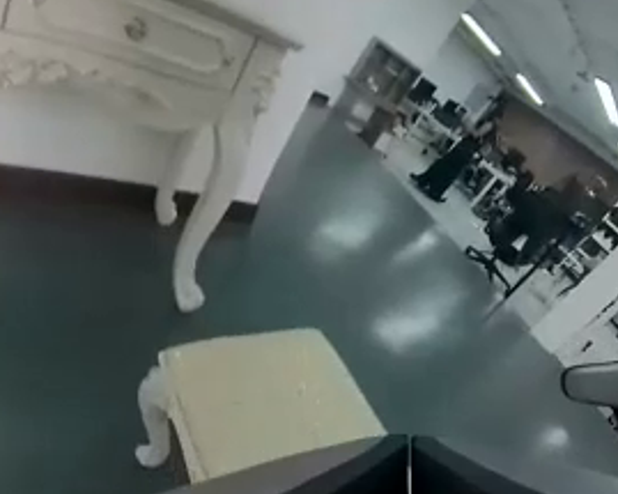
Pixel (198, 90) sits 61 centimeters from the camera.
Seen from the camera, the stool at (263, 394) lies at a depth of 44 centimeters.
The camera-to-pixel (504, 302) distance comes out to 216 centimeters.
